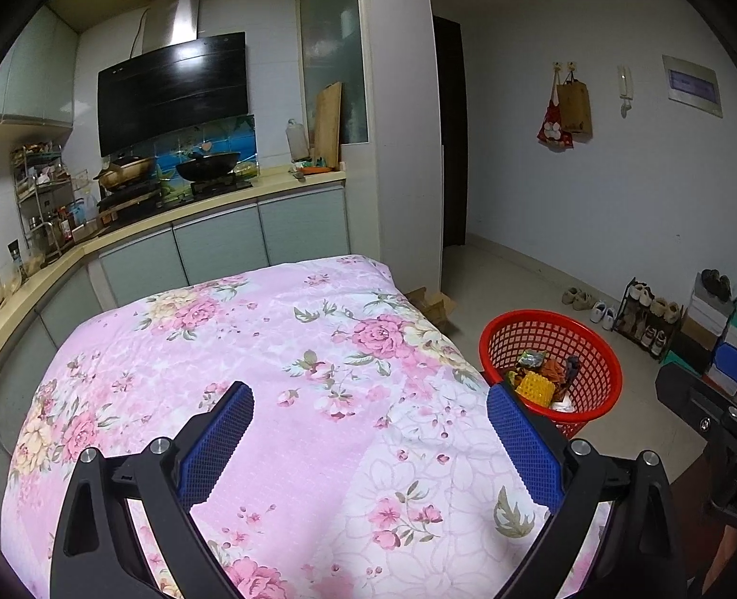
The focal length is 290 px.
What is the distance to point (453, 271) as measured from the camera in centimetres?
201.9

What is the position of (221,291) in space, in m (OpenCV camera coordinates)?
(-0.250, -0.014, 0.457)

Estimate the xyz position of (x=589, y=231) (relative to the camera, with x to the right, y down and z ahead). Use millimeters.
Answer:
(1420, -446, 1465)

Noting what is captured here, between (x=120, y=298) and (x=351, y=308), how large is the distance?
1125 millimetres

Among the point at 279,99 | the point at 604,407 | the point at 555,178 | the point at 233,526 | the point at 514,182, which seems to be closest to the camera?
the point at 233,526

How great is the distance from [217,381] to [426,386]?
226 mm

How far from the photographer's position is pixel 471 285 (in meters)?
1.83

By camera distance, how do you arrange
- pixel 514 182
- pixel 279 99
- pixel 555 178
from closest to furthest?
1. pixel 279 99
2. pixel 555 178
3. pixel 514 182

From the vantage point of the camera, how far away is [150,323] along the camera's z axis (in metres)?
0.38

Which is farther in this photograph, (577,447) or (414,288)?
(414,288)

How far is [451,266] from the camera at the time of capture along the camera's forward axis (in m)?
2.09

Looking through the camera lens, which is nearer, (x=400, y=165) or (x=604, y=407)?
(x=604, y=407)

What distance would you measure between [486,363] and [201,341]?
362 mm

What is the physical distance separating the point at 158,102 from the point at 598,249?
8.712 feet

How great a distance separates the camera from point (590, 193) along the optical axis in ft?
4.46

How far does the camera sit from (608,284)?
4.690ft

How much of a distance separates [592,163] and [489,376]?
1826mm

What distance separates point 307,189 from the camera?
1135 millimetres

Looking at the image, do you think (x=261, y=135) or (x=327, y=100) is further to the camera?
(x=261, y=135)

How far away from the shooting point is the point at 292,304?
415 mm

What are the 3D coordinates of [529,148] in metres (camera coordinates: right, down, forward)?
(1.124, -1.061, 1.633)

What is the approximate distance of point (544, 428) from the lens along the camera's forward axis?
73 mm

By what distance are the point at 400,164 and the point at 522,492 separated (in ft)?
3.42
